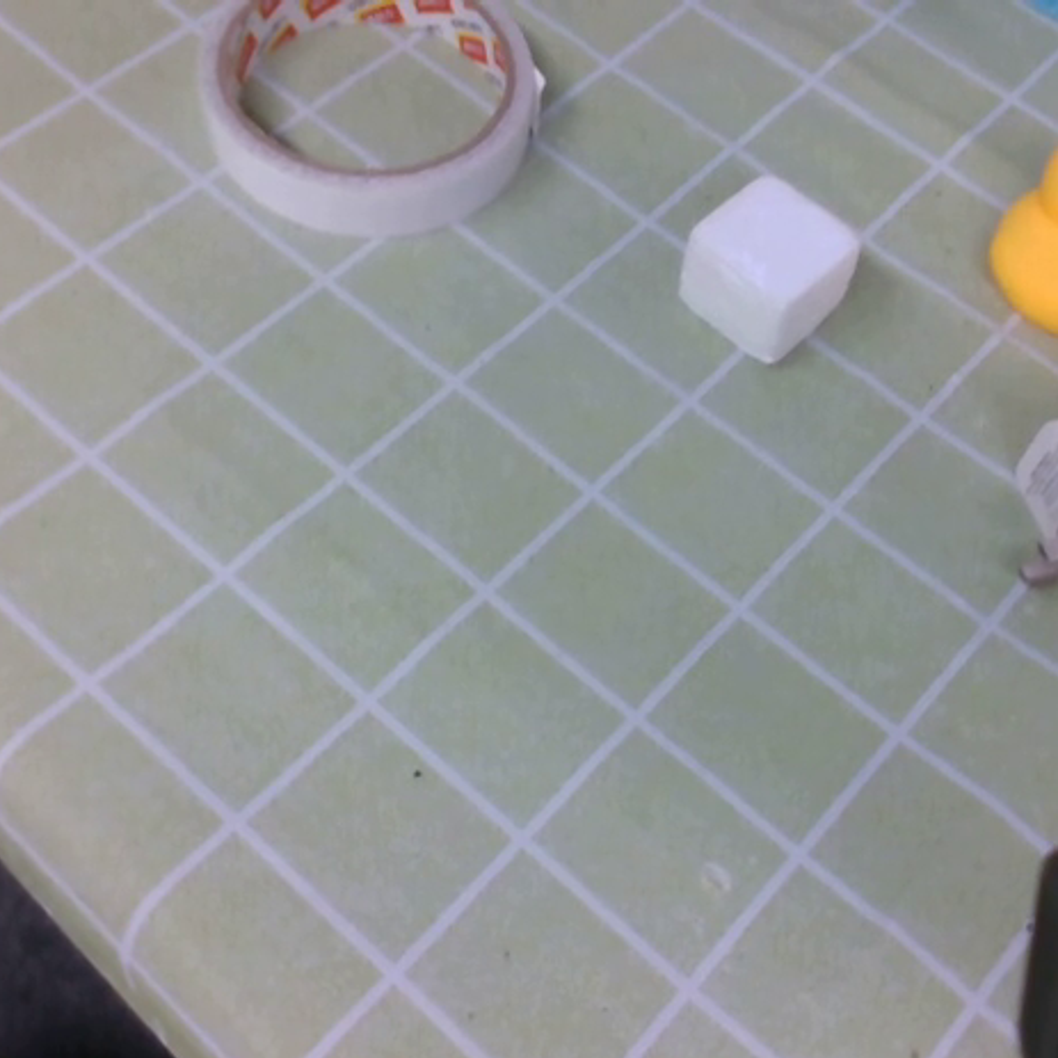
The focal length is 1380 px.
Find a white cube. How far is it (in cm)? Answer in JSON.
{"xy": [766, 261], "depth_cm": 37.0}
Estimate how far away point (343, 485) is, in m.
0.359
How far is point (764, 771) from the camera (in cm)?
32.8
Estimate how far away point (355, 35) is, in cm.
43.7
